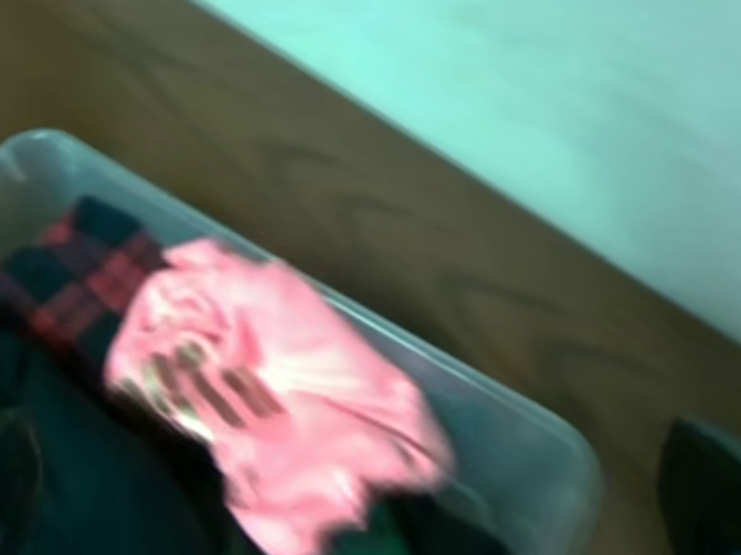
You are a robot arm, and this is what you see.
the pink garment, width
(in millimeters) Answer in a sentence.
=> From the image, the width of the pink garment is estimated at 96 mm.
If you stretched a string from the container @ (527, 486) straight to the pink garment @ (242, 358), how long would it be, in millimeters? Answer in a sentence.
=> The distance separating the container @ (527, 486) and the pink garment @ (242, 358) is roughly 168 mm.
